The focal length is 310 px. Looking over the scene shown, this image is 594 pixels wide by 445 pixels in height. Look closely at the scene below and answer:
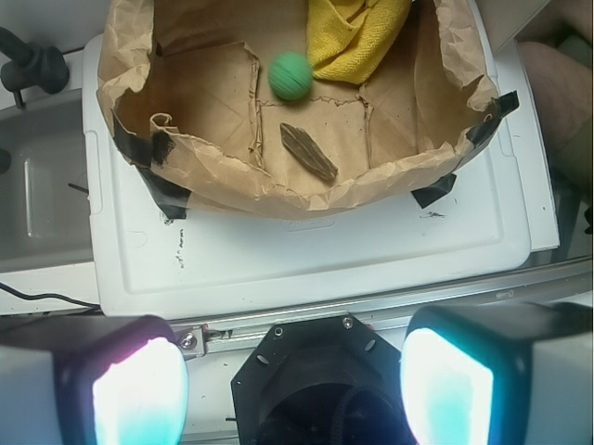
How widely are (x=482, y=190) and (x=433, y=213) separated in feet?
0.17

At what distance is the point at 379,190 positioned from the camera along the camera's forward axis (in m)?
0.16

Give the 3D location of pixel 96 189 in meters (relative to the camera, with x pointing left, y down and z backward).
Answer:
(0.184, -0.037, -0.296)

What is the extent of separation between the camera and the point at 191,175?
159 mm

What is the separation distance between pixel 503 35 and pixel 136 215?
38.8 centimetres

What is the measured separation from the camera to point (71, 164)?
32.0cm

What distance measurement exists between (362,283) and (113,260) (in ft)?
0.77

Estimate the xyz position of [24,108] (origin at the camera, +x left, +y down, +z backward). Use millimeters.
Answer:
(295, -136, -321)

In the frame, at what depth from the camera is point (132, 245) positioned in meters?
0.29

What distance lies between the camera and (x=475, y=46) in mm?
177

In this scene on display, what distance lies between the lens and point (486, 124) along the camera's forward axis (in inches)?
6.28

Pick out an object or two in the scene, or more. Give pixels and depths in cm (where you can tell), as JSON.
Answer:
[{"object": "yellow cloth", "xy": [357, 38]}, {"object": "green ball", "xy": [291, 75], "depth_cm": 27.3}, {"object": "paper bin", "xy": [278, 189]}]

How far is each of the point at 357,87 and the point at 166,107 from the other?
18.5 cm

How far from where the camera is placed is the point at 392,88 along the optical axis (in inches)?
11.31

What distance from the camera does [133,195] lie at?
0.957ft
